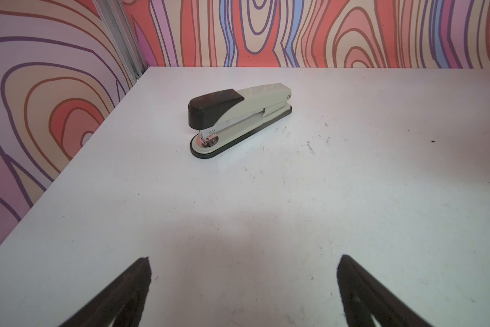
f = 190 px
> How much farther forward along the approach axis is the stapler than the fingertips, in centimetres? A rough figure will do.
16
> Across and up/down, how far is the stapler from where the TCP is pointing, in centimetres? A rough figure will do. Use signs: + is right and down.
[-1, -4]
